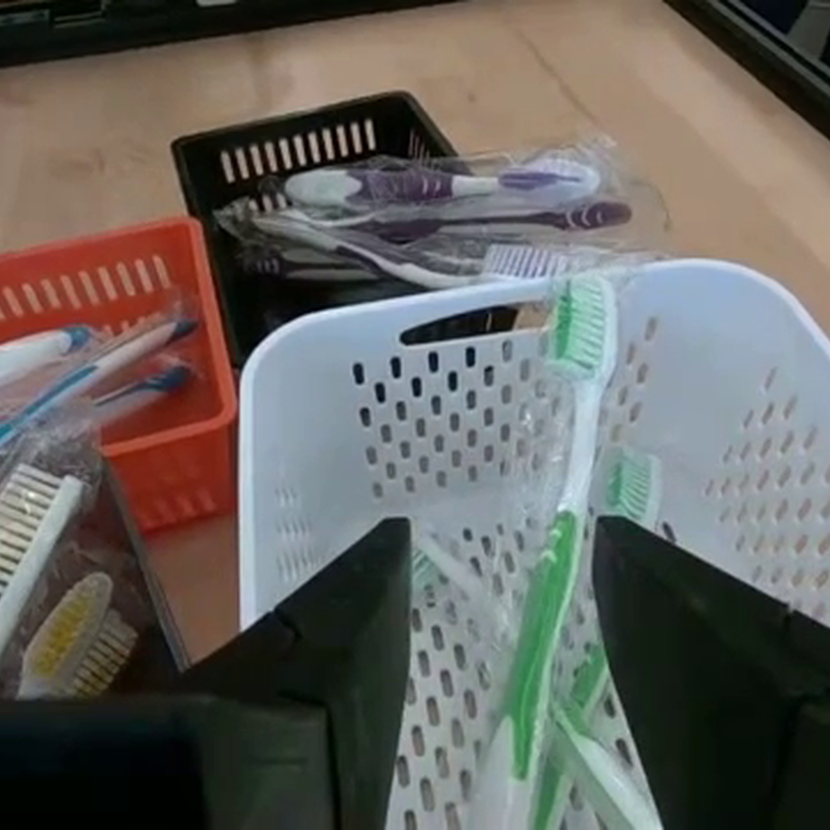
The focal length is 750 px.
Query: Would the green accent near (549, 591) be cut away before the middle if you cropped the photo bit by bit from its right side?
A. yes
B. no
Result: A.
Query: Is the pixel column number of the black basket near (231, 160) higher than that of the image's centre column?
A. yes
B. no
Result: B.
